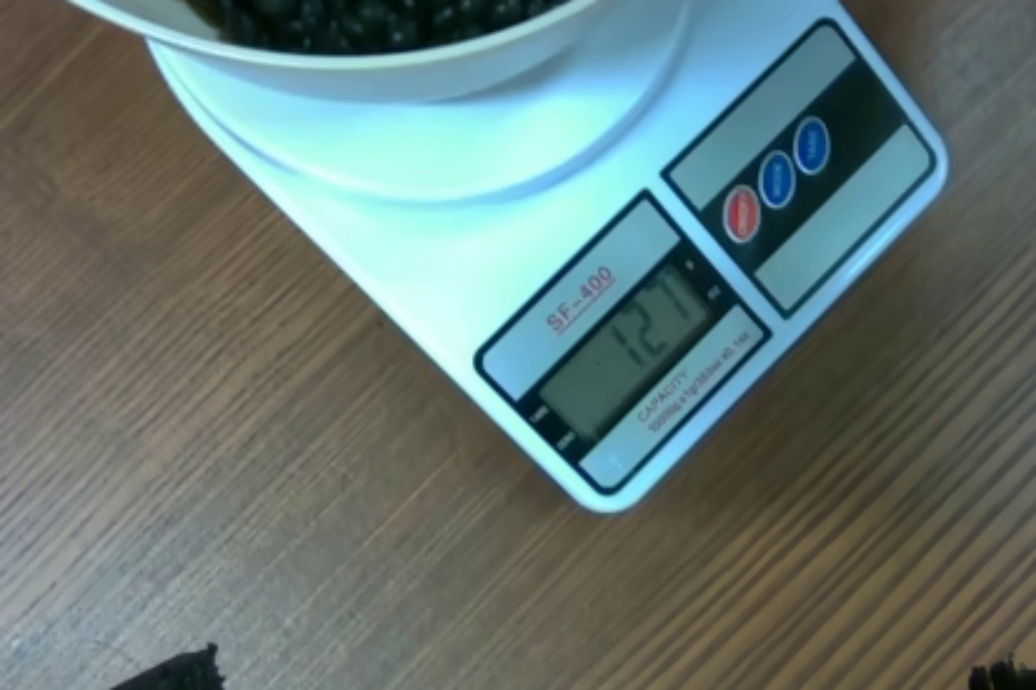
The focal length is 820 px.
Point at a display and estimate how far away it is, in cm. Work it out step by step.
Location: (651, 328)
Opposite edges: (564, 417), (691, 290)
Apparent span = sqrt((691 - 564)^2 + (417 - 290)^2) = 180 px
Physical span: about 5.0 cm
Depth = focal length * physical span / apparent span = 820 * 5.0 / 180 = 22.8 cm
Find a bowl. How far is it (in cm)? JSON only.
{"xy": [266, 66], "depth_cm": 13.2}
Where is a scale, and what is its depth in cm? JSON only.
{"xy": [606, 223], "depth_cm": 22.1}
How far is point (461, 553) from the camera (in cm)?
24.2
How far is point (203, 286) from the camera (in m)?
0.229
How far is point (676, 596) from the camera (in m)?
0.251
